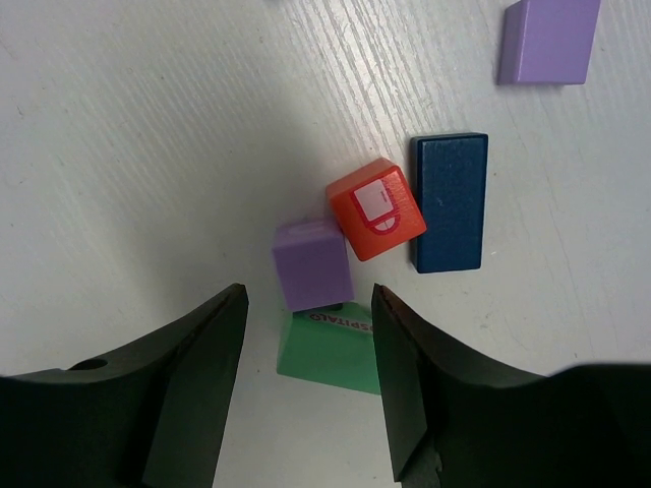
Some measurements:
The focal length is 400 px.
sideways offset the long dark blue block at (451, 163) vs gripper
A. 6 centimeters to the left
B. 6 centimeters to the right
B. 6 centimeters to the right

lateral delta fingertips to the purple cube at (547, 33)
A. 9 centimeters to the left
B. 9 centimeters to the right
B. 9 centimeters to the right

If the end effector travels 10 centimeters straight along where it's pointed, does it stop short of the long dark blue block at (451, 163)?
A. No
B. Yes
A. No

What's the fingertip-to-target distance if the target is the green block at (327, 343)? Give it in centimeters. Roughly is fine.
3 centimeters

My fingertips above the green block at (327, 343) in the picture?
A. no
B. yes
B. yes

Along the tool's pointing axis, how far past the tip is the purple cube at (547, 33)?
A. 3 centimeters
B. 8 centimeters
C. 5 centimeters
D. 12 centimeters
B. 8 centimeters

